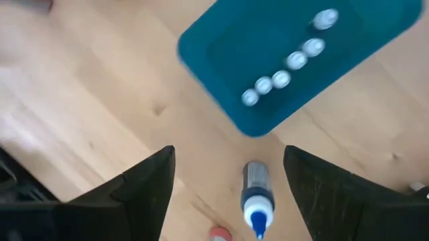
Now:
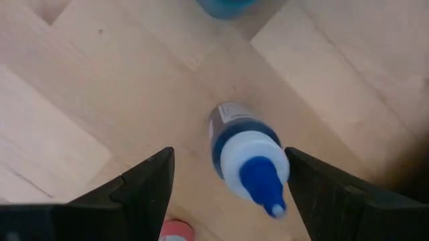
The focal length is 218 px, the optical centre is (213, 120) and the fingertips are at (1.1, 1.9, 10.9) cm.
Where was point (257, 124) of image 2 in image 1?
[264, 191]
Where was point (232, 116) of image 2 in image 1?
[252, 182]
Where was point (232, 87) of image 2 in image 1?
[257, 153]
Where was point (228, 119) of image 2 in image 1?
[250, 184]
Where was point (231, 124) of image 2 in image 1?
[251, 189]
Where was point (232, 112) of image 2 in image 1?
[253, 178]
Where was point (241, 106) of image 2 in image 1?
[262, 165]
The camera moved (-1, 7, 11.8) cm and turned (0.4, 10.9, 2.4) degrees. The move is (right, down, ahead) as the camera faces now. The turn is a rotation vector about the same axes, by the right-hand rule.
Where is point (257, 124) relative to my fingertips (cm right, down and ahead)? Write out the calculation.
Same point in image 1: (264, 191)
Lens distortion: small
Without the rotation = (264, 191) rotated by (-0.4, -10.9, -2.4) degrees = (225, 189)
Shift in y = 189 - 124 = 65 px
Pixels from centre = 189 - 120 = 69 px
Depth = (focal length × move down - pixels from centre × move ahead) / shift = (218 × 7 - 69 × 11.8) / 65 = (1526 - 814.2) / 65 = 711.8 / 65 = 11.0 cm
Right of the camera = (x - centre x) × depth / focal length = (257 - 213) × 11.0 / 218 = 2.2 cm
Down from the camera = (y - centre y) × depth / focal length = (124 - 120) × 11.0 / 218 = 0.2 cm
From the fingertips = (right, down, depth) - fingertips = (2.2, 0.2, 11.0) - (1.1, 1.9, 10.9) = (1.1, -1.7, 0.1) cm
Between the fingers? maybe
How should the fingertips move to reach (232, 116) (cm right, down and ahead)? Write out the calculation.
Same point in image 1: (252, 182)
Lens distortion: small
Without the rotation = (252, 182) rotated by (-0.4, -10.9, -2.4) degrees = (213, 182)
Shift in y = 182 - 116 = 66 px
Pixels from centre = 182 - 120 = 62 px
Depth = (focal length × move down - pixels from centre × move ahead) / shift = (218 × 7 - 62 × 11.8) / 66 = (1526 - 731.6) / 66 = 794.4 / 66 = 12.0 cm
Right of the camera = (x - centre x) × depth / focal length = (232 - 213) × 12.0 / 218 = 1.0 cm
Down from the camera = (y - centre y) × depth / focal length = (116 - 120) × 12.0 / 218 = -0.2 cm
From the fingertips = (right, down, depth) - fingertips = (1.0, -0.2, 12.0) - (1.1, 1.9, 10.9) = (-0.1, -2.1, 1.1) cm
Between the fingers? no
